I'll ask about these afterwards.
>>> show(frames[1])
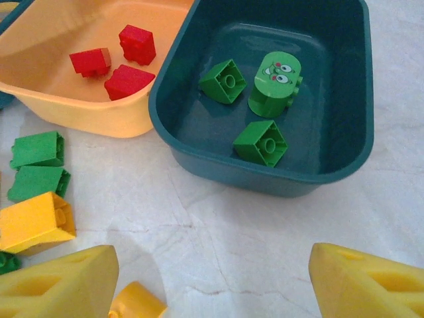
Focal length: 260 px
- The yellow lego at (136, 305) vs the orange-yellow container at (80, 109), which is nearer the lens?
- the yellow lego
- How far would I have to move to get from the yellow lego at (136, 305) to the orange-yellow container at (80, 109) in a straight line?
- 15.1 centimeters
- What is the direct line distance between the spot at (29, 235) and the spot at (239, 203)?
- 16.0 centimeters
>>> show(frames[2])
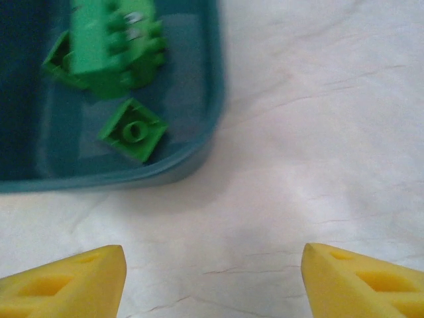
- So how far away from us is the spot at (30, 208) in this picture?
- 19.4 centimeters
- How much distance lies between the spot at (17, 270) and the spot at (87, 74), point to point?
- 14.6 centimeters
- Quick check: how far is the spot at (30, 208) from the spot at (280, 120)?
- 19.7 centimeters
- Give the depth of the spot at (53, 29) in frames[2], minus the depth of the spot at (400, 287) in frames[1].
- 16.4 centimeters
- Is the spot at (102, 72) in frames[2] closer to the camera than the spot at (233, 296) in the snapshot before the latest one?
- yes
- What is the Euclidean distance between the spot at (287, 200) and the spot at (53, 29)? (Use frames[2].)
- 24.9 centimeters
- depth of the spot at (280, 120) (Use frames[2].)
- 18.9 centimeters
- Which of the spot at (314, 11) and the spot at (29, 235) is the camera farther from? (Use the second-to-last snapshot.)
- the spot at (314, 11)
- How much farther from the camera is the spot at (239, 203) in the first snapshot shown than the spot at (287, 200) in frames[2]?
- 5.3 centimeters
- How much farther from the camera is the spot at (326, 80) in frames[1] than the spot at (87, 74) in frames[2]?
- 13.8 centimeters
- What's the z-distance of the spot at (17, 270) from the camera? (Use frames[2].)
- 18.1 centimeters
